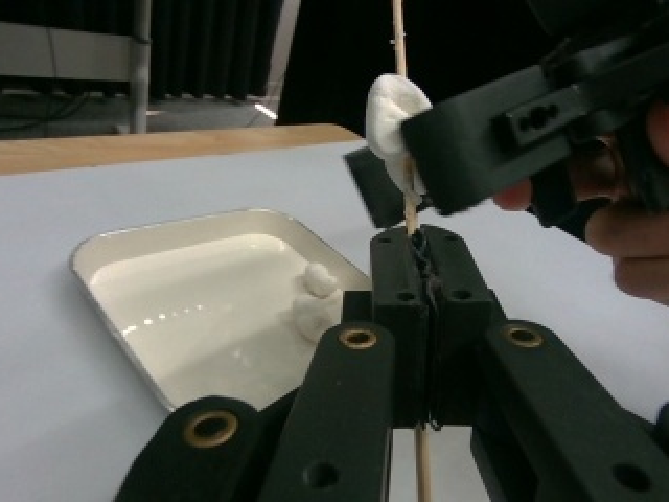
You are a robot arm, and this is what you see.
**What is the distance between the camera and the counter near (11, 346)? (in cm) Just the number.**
22.0

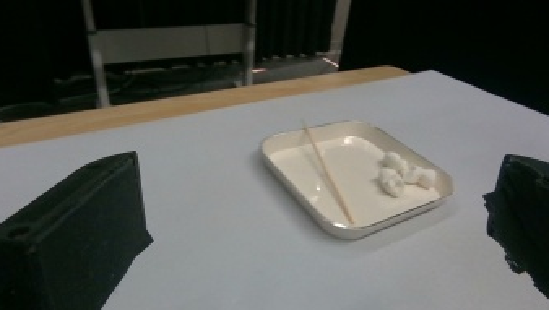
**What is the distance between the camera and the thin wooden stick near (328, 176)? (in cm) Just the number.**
34.8

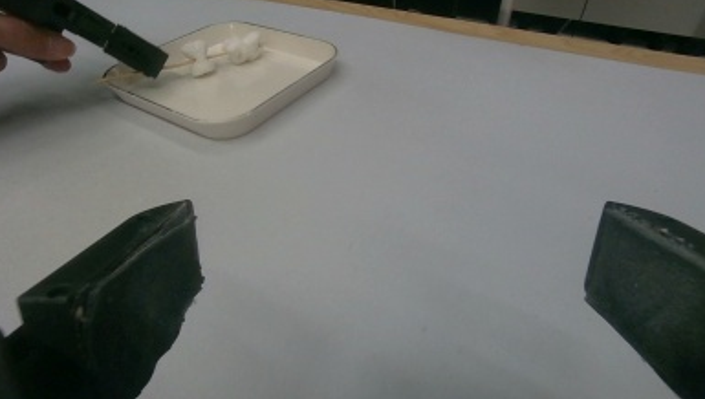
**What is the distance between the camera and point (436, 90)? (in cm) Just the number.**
32.3

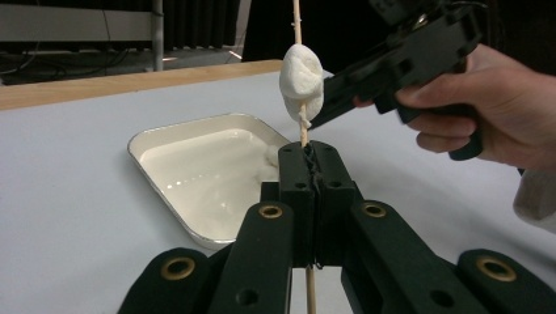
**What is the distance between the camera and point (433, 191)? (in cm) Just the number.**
34.0

